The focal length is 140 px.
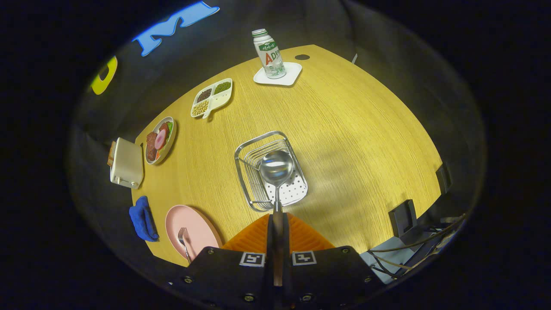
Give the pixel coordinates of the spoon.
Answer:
[277, 167]

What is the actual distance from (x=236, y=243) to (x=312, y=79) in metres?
0.425

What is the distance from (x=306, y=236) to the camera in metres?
0.093

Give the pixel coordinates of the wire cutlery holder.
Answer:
(249,148)

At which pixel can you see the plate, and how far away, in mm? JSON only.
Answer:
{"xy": [198, 224], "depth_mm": 239}

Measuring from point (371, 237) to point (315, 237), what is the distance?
0.180 meters

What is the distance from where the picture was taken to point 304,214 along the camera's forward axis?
0.703ft

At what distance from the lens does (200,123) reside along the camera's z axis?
1.157 feet

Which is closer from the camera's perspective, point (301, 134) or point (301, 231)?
point (301, 231)

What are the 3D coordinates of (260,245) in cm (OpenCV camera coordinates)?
(-1.4, 7.4, 8.1)

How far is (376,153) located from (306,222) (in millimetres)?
200

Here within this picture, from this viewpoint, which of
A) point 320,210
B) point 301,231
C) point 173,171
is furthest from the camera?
point 173,171

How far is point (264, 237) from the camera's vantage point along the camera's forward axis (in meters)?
0.093

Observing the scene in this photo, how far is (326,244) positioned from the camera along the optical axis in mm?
78

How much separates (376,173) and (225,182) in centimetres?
30.2

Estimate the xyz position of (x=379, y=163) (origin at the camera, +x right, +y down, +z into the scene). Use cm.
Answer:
(19.2, 1.5, 21.7)

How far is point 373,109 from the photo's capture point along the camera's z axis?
0.262 m

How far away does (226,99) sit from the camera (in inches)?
13.68

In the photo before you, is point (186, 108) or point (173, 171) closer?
point (173, 171)

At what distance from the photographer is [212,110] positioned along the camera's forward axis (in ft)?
1.115
